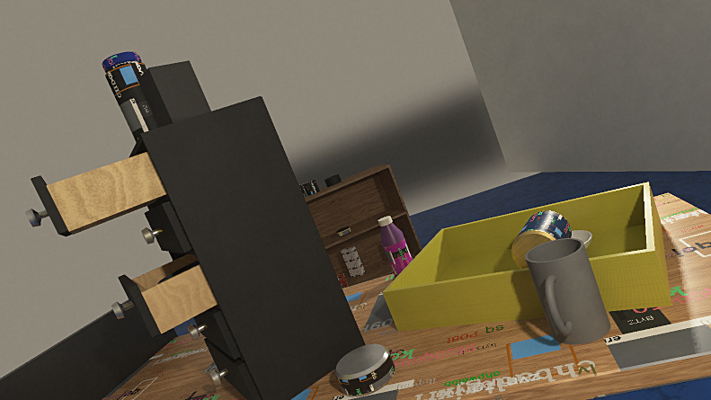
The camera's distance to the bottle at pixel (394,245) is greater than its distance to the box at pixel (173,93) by 31.0 centimetres.
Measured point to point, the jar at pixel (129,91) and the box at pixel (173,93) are 7.6 centimetres apart.
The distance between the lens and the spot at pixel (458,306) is 72.3 centimetres.
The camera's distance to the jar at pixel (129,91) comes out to 72.6 centimetres.
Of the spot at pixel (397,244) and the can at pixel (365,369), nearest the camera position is the can at pixel (365,369).
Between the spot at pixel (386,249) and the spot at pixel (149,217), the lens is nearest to the spot at pixel (149,217).
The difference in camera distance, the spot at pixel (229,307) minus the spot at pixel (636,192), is -14.1 centimetres.
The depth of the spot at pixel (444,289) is 72.7 centimetres.
